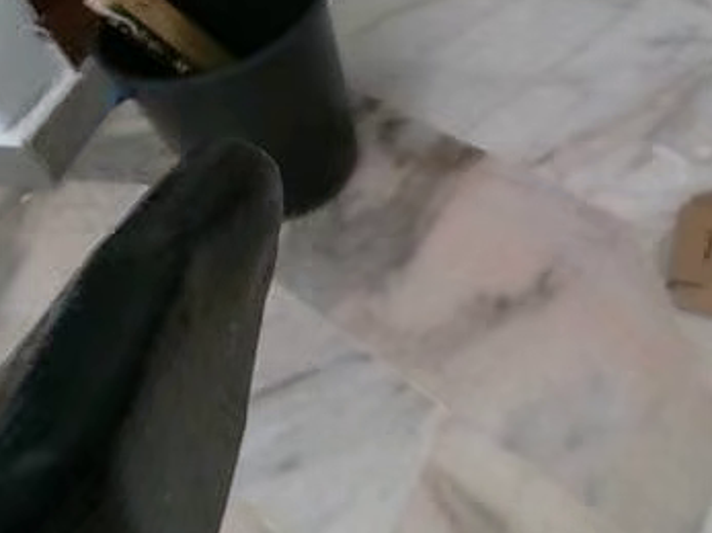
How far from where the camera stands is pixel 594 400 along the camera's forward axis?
84.6 centimetres

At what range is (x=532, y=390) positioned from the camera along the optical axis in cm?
87.0

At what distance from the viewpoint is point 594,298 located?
0.91m

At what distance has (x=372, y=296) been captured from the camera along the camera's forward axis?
0.99 m

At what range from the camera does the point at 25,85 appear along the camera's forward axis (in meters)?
1.21

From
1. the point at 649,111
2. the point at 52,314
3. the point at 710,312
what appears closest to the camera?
the point at 52,314

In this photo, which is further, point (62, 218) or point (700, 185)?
point (62, 218)

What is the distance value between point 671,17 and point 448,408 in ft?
2.27

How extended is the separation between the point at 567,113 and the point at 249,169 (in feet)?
3.48

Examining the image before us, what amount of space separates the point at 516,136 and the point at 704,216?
0.961 ft

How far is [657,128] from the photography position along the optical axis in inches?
40.83

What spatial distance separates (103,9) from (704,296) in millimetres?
747

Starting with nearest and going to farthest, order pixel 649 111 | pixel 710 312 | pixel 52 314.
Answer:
pixel 52 314
pixel 710 312
pixel 649 111

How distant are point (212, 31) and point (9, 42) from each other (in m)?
0.29

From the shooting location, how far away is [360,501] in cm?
85.3

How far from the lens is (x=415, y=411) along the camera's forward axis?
2.929 ft

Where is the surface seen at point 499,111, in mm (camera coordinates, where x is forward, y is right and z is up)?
(1132, 201, 217)

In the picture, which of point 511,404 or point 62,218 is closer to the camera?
point 511,404

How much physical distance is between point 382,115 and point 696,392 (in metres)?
0.59

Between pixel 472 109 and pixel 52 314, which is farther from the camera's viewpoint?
pixel 472 109

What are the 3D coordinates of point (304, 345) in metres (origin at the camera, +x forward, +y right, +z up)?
(0.980, -0.057, -0.089)

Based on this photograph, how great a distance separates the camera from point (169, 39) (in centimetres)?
100.2

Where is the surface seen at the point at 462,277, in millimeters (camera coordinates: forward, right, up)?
(976, 127, -12)
